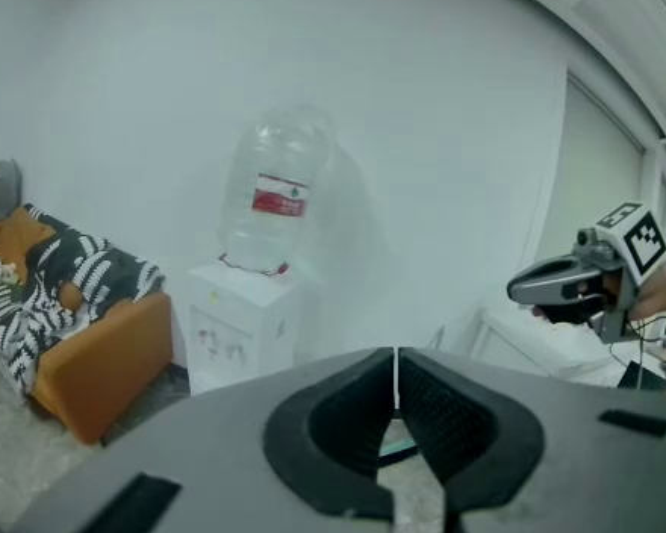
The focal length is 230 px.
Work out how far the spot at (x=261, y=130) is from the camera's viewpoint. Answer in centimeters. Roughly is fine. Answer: Roughly 59 centimetres.
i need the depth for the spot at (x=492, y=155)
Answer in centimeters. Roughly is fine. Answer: Roughly 86 centimetres.
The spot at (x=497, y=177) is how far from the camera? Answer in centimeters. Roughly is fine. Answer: Roughly 89 centimetres.
